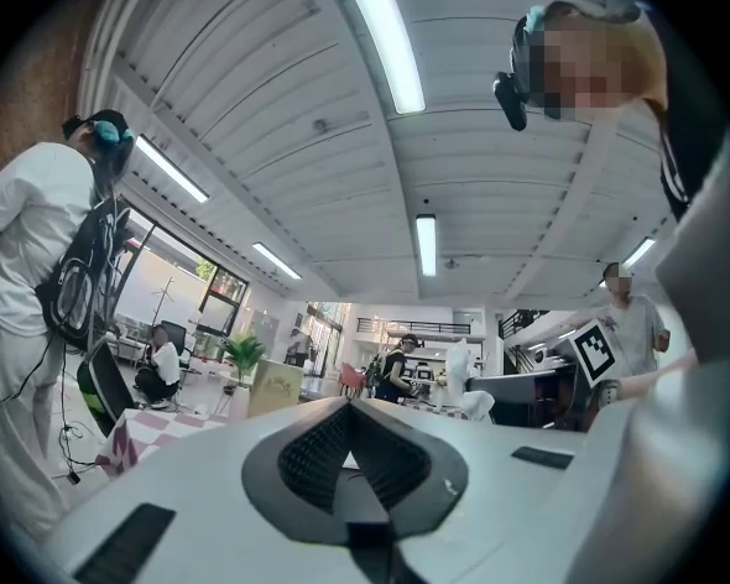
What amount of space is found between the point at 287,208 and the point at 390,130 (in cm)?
175.4

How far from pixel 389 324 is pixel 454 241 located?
2499 millimetres

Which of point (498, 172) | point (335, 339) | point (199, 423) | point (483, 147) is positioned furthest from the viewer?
point (335, 339)

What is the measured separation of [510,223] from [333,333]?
4353mm

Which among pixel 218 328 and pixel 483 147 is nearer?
pixel 483 147

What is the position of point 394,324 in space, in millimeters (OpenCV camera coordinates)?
(704, 788, 4432)

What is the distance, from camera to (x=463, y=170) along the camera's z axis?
163.3 cm

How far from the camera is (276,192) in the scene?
87.32 inches

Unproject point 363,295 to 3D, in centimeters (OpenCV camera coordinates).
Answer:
(-4.3, 7.3, 444.9)

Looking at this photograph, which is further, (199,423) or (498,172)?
(498,172)

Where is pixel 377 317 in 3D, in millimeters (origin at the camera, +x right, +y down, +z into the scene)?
(324, 627, 4578)

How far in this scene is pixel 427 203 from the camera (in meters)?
2.120

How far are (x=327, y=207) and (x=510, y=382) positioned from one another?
104.41 inches

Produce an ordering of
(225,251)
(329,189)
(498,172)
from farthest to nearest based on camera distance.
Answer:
(225,251) → (329,189) → (498,172)

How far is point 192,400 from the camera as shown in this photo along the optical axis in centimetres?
198.3

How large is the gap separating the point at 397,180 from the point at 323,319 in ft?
12.503

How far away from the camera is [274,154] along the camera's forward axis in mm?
1694

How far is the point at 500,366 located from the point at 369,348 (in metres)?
4.035

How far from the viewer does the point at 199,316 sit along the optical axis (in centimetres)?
296.7

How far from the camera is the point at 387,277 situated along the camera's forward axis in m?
3.909

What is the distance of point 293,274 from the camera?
3.596 m

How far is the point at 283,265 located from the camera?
10.885 ft

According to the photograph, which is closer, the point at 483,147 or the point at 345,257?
the point at 483,147
